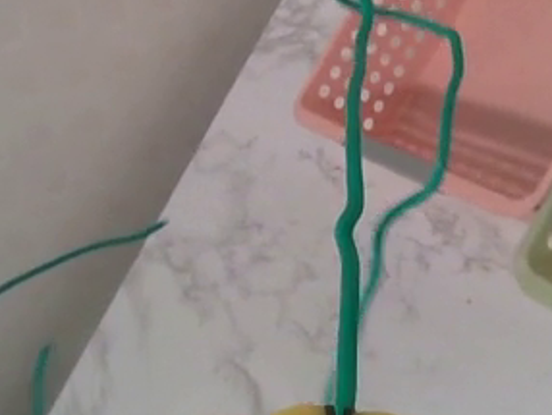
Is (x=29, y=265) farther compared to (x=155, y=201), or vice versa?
(x=155, y=201)

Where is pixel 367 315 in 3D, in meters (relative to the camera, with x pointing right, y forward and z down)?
(0.061, 0.507, 0.071)

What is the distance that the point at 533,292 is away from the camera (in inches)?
13.18

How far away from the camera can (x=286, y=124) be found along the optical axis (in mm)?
650

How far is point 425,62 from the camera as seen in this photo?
549mm

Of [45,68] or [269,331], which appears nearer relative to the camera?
[269,331]

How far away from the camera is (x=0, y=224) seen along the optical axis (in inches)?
28.08

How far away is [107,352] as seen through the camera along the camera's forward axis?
703mm

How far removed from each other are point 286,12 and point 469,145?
292 millimetres

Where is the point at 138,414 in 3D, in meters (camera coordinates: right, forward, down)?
(-0.110, 0.636, 0.166)

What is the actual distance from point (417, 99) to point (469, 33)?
0.060m

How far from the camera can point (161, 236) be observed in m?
0.715

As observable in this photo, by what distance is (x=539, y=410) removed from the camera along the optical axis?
399 millimetres

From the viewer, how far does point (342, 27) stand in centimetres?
50.8

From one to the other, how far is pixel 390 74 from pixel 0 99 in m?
0.352

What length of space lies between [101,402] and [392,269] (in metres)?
0.312

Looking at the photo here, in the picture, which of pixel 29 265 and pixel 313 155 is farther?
pixel 29 265

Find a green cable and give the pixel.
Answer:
(348, 271)
